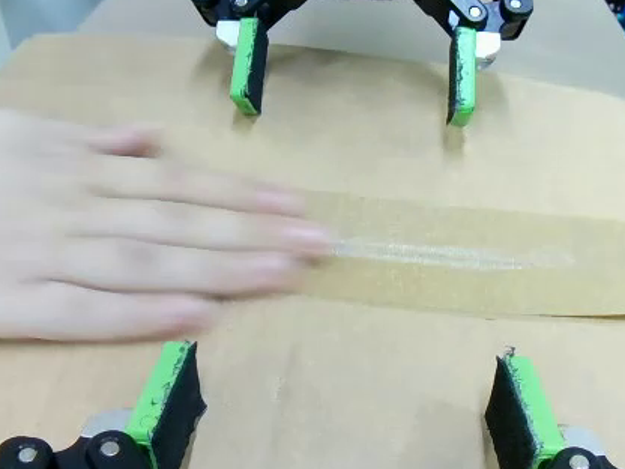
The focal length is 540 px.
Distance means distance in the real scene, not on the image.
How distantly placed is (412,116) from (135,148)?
4.75 inches

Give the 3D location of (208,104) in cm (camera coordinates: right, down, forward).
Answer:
(-4.8, -6.0, 24.3)

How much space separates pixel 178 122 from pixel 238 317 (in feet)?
0.344

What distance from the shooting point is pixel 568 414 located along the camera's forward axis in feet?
0.492

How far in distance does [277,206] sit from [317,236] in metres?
0.020

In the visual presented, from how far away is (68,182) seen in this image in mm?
170

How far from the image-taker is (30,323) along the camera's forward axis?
0.508 ft

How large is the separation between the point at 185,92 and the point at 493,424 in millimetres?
197

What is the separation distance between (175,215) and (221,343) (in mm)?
46

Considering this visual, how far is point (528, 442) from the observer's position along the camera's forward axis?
0.353 feet

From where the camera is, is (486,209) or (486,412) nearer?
(486,412)

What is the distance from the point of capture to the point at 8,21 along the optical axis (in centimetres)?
156.9

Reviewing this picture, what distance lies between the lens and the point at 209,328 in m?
0.170

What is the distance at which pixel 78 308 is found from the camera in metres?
0.160

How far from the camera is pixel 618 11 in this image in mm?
1454

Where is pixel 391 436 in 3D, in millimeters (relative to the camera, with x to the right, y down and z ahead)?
(23, 57, 147)

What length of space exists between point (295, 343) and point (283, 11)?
0.151 metres

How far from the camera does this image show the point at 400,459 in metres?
0.142

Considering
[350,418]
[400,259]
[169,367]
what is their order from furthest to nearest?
[400,259], [350,418], [169,367]

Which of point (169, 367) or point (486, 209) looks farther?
point (486, 209)

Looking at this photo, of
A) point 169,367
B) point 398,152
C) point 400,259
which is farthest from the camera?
point 398,152

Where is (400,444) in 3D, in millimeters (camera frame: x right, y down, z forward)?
(25, 59, 146)

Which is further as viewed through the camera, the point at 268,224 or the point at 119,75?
the point at 119,75
